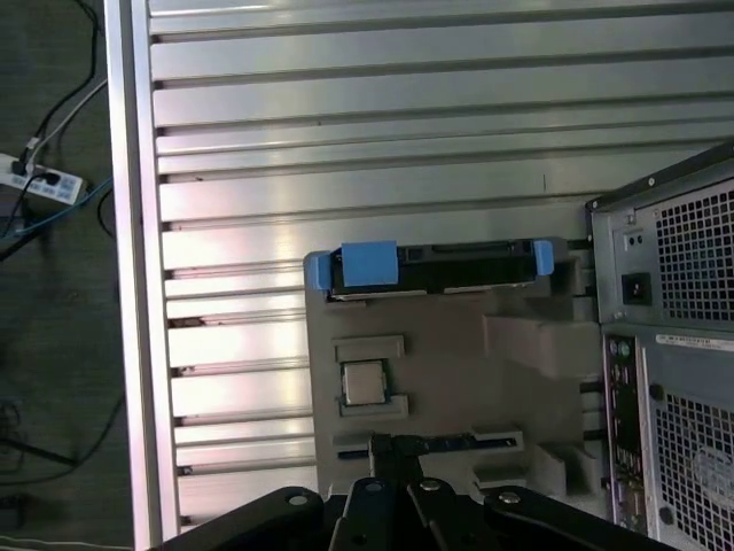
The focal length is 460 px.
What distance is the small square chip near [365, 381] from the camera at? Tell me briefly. Estimated at 35.6 cm.
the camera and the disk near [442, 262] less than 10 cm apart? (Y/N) N.
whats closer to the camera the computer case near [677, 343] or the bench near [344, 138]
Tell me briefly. I'd say the computer case.
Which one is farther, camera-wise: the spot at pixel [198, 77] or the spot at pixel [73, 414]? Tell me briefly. The spot at pixel [73, 414] is more distant.
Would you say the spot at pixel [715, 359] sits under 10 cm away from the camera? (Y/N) N.
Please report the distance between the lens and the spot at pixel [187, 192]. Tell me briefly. It's roughly 37.8 cm from the lens.
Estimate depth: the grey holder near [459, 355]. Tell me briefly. Roughly 36.8 cm from the viewpoint.
